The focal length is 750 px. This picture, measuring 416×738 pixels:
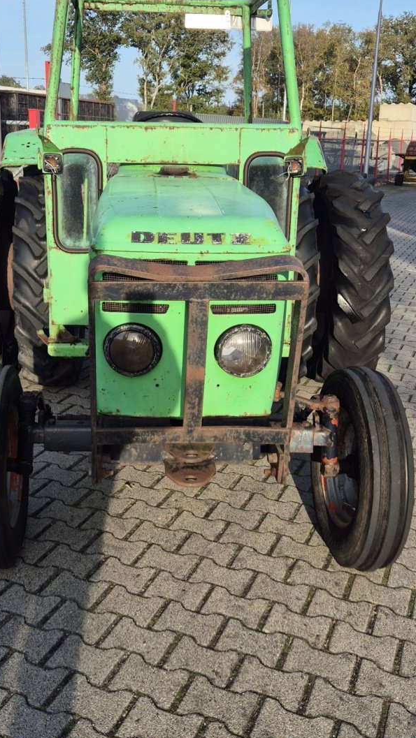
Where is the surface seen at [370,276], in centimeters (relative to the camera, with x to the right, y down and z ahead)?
(89, -51, 414)

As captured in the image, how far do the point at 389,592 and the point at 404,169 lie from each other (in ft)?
71.5

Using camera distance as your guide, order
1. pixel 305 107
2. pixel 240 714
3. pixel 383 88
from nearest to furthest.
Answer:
pixel 240 714, pixel 305 107, pixel 383 88

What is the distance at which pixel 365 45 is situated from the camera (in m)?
47.9

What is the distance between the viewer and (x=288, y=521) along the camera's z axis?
11.5 feet

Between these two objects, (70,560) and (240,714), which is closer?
(240,714)

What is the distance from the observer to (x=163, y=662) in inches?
101

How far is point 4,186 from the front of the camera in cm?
463

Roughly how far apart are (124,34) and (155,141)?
8566 millimetres

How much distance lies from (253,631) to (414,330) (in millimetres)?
4476

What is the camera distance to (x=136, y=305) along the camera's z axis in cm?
268

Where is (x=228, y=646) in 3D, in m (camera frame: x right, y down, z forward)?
(0.07, 0.97, 2.67)

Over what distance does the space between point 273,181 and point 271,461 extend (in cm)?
140

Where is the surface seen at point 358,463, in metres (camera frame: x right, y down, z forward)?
(0.60, 0.37, 3.01)

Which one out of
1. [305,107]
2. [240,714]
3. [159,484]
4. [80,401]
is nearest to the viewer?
[240,714]

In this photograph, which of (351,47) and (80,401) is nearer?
(80,401)

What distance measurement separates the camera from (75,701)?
2.39 meters

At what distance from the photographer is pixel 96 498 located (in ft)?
11.8

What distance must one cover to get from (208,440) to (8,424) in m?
0.79

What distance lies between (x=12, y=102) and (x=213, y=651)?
19208mm

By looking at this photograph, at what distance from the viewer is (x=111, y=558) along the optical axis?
3.12m

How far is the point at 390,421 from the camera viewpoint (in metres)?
2.89
